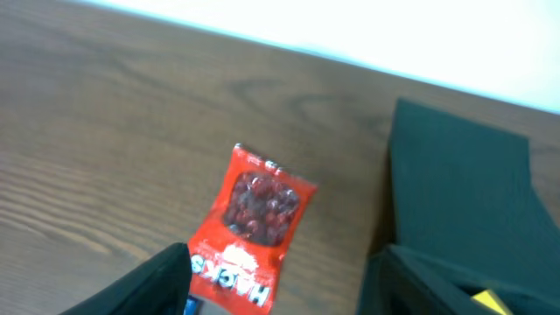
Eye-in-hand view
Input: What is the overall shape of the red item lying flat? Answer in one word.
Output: Rectangular
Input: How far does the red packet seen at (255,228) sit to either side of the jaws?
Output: 0.030 meters left.
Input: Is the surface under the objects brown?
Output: Yes, it is.
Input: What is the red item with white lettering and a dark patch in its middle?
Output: A packet
